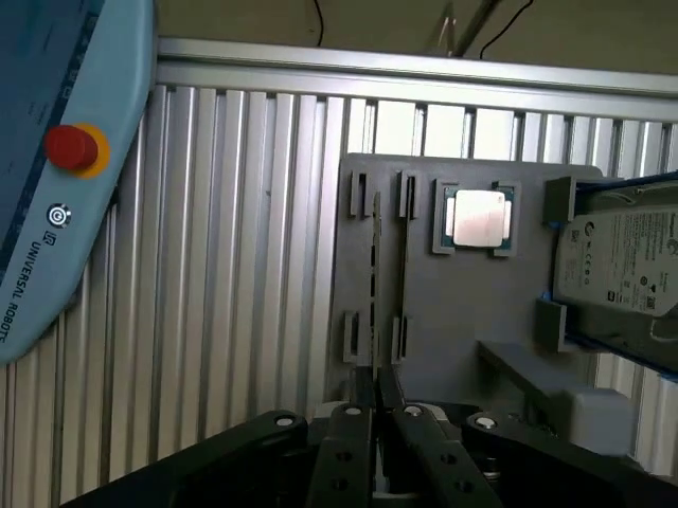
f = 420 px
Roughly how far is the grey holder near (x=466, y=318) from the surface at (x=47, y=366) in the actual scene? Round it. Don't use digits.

Thirty-four centimetres

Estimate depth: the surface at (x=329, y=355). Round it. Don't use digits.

Thirty-four centimetres

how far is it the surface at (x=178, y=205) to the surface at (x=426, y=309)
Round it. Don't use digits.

Twenty-one centimetres

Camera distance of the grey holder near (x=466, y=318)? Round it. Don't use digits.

Thirty-three centimetres

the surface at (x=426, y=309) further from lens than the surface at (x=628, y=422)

Yes

